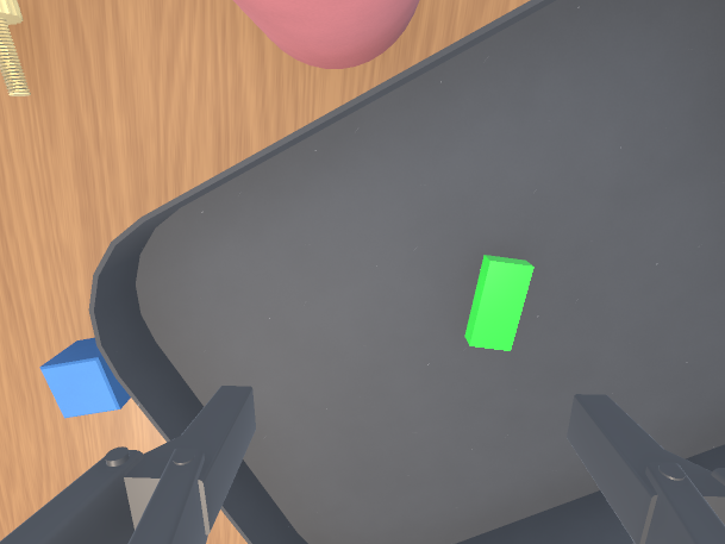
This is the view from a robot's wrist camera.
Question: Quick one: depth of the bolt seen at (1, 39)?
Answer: 171 mm.

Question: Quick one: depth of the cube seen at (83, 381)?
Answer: 200 mm.

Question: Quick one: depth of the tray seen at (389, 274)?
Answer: 211 mm.

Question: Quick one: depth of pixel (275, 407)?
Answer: 235 mm.

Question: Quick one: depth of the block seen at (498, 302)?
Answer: 203 mm.

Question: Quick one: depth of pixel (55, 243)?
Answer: 210 mm.

